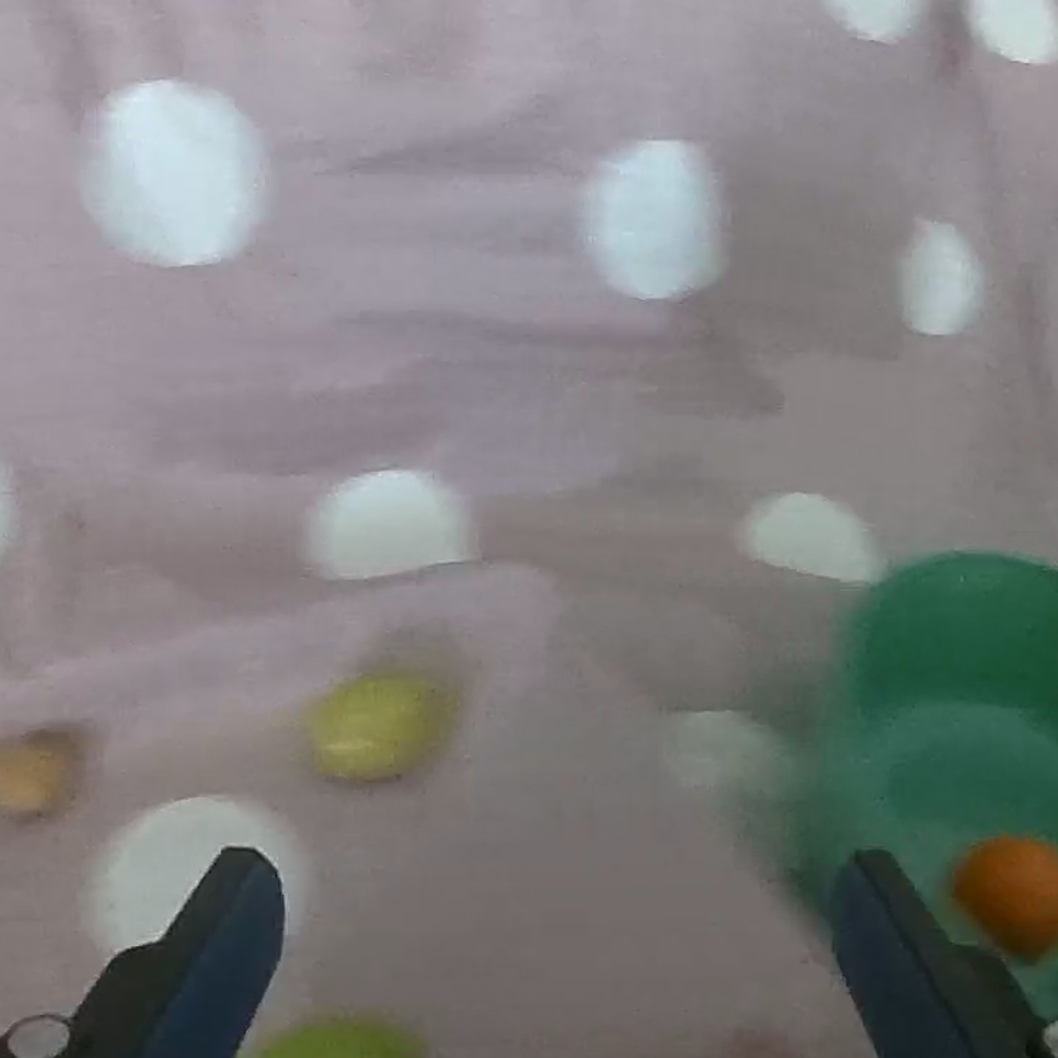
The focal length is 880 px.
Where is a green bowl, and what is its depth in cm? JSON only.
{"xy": [982, 675], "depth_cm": 32.8}
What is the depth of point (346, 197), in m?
0.293
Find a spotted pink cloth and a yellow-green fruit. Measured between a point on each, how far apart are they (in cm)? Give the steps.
Spotted pink cloth: at (131, 281), depth ≈ 28.1 cm
Yellow-green fruit: at (377, 727), depth ≈ 28.0 cm
Gap across the image ≈ 19.0 cm
Depth gap = 28.1 - 28.0 = 0.1 cm
Distance = √(gap across the image² + depth gap²) = √(19.0² + 0.1²) = 19.0 cm
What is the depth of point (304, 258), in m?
0.301
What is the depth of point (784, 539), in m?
0.427
